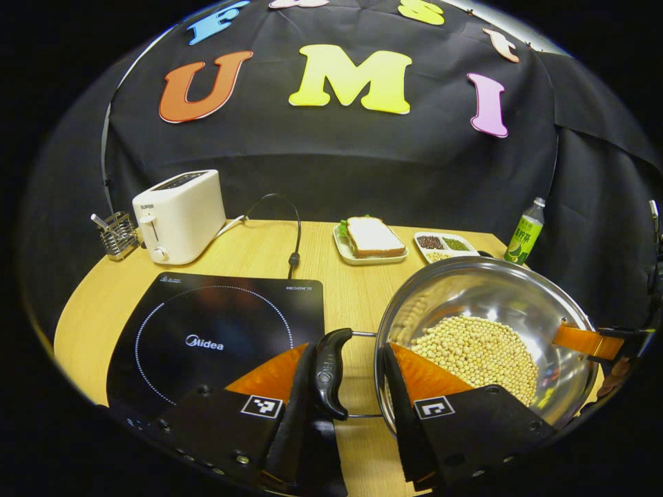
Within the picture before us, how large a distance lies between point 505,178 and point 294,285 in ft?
2.53

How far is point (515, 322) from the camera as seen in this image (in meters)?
0.19

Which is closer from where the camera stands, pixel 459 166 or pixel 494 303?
pixel 494 303

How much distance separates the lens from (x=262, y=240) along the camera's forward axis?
0.45m

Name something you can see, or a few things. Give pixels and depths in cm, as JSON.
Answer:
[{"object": "pot", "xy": [489, 324], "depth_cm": 19.9}, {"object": "induction cooktop", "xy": [219, 324], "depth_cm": 20.7}]

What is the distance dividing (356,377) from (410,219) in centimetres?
57.2

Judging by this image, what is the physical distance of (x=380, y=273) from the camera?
1.225 feet

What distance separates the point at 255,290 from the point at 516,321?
0.34 metres

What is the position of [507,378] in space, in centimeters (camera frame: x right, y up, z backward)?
(17.1, -14.9, -12.7)

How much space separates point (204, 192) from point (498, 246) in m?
0.74

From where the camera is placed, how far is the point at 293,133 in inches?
20.50

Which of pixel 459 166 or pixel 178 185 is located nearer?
pixel 178 185

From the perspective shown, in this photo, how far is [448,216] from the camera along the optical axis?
634 millimetres

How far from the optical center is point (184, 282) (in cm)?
25.8

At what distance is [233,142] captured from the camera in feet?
1.66

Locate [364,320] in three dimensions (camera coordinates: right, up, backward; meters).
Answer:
(0.043, -0.109, -0.277)

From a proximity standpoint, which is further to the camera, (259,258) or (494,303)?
(259,258)

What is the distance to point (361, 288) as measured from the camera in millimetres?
336
